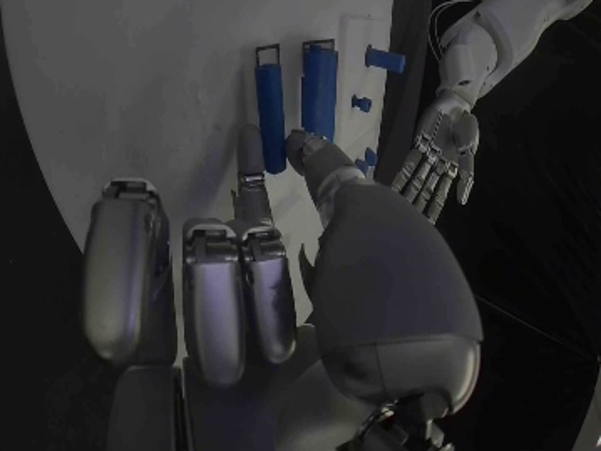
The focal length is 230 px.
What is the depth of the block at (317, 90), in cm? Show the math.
True size ≈ 2.4 cm
Endpoints: (301, 90), (335, 91)
Apparent size = √((335 - 301)² + (91 - 90)²) = 34 px
Depth = focal length × true size / apparent size = 230 × 2.4 / 34 = 16.2 cm
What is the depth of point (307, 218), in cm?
23.7
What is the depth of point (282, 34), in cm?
14.4
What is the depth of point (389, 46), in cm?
30.5
